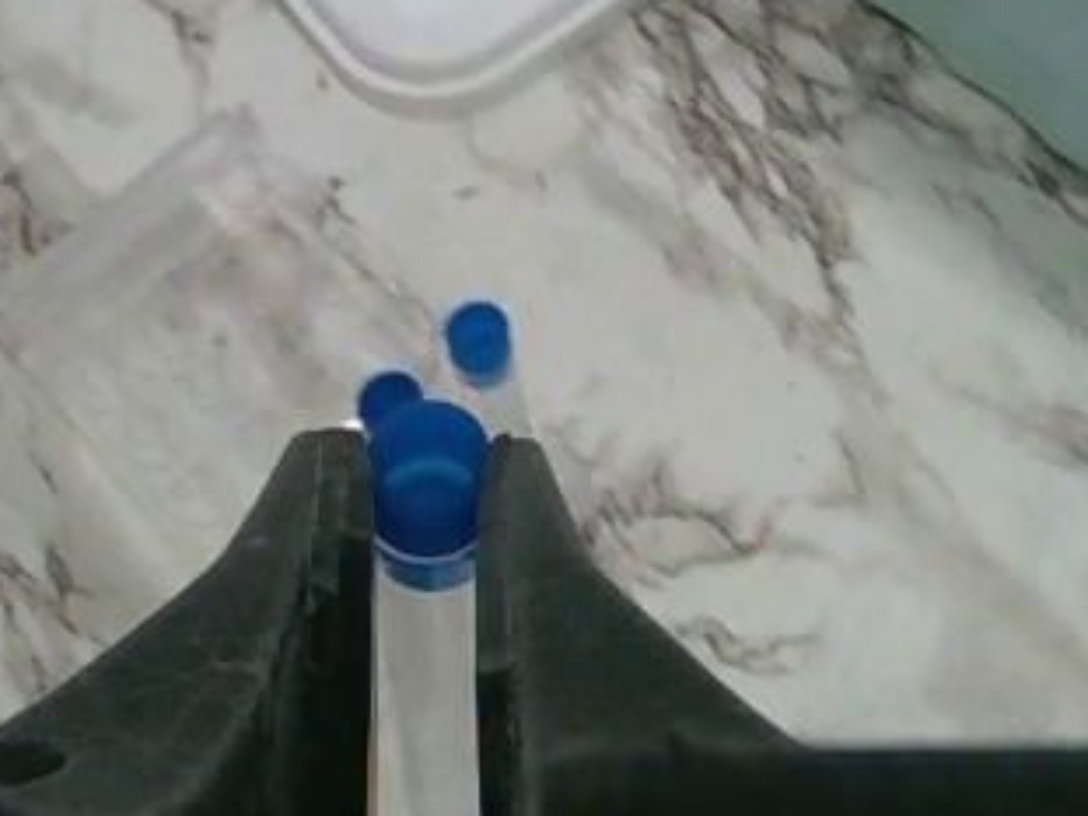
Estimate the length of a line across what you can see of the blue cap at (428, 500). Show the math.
Physical span ≈ 1.7 cm
Edge pixels: (428, 400), (428, 586)
Span in the image = 586 - 400 = 186 px
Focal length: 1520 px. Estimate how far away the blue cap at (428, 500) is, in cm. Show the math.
Depth = focal length × physical span / span in the image = 1520 × 1.7 / 186 = 13.9 cm
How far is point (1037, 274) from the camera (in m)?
0.374
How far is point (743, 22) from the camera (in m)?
0.417
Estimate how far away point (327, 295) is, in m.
0.393
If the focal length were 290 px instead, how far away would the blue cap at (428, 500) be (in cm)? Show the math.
Depth = focal length × physical span / span in the image = 290 × 1.7 / 186 = 2.7 cm
